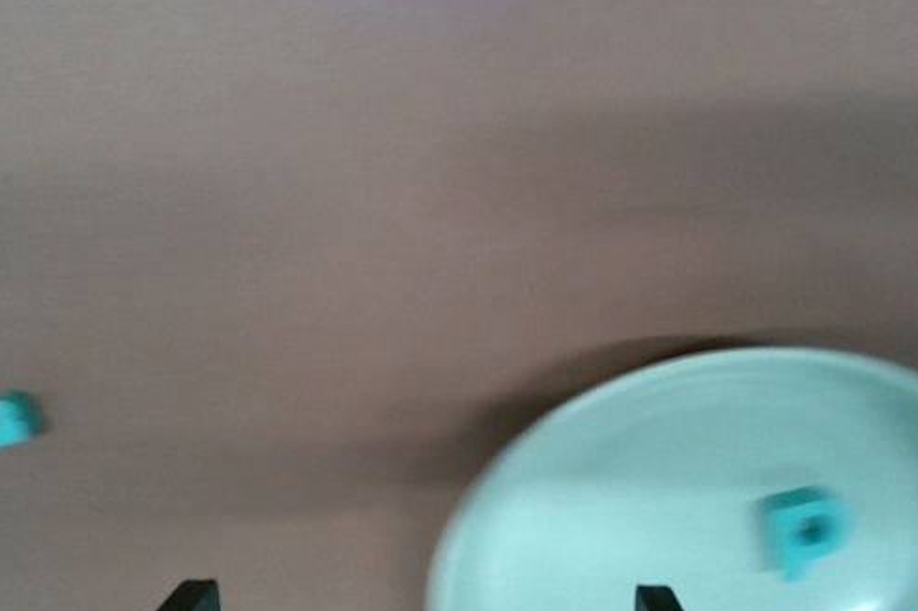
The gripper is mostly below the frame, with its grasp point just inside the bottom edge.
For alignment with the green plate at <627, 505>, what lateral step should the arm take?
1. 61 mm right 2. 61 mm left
1. 61 mm right
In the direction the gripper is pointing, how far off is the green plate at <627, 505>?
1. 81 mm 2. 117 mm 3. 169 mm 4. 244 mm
1. 81 mm
